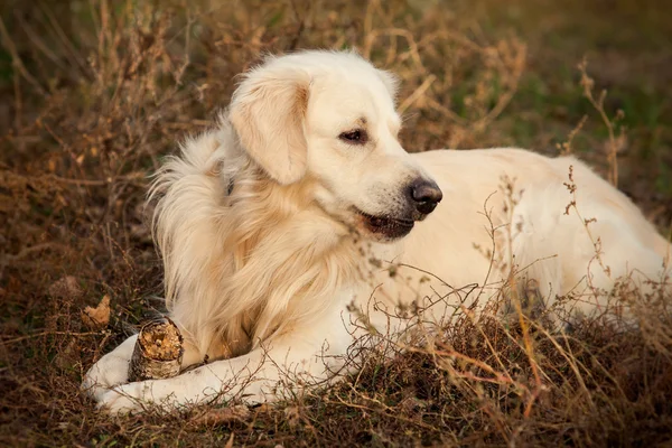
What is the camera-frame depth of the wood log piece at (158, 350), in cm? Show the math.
Edges: (156, 320), (156, 379)
True size across the line of sight ≈ 23.0 cm
Size in pixels = 379 - 320 = 59 px
Focal length ≈ 790 px
Distance from the camera = focal length * true size / size in pixels = 790 * 23.0 / 59 = 308.0 cm
